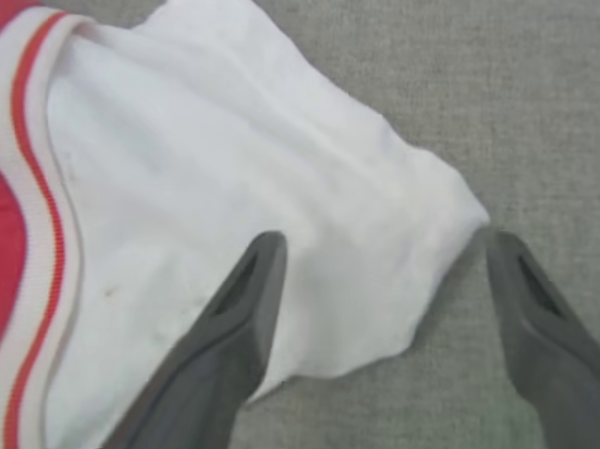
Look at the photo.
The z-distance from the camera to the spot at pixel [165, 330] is 12.6 cm.
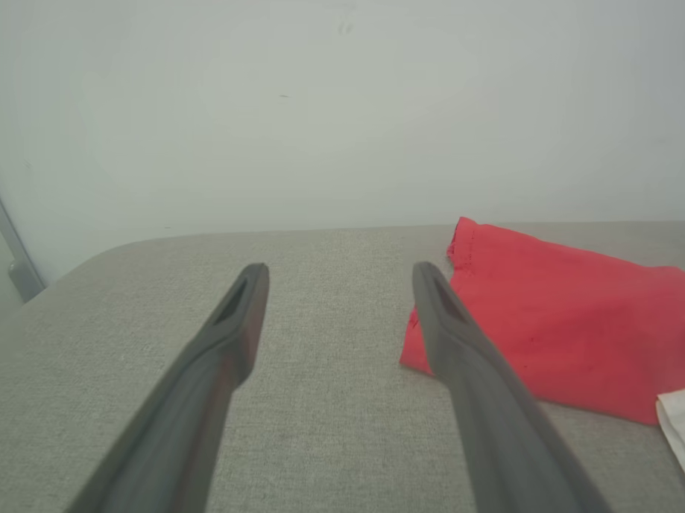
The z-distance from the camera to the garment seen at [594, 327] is 23.9 cm.
